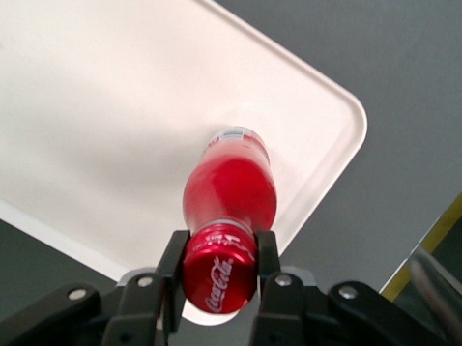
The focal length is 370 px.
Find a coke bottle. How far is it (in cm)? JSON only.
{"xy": [228, 190], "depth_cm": 17.7}
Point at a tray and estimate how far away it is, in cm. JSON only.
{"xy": [73, 113], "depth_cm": 31.2}
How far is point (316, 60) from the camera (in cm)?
30.8
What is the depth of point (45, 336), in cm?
9.0
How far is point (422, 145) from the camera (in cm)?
32.7
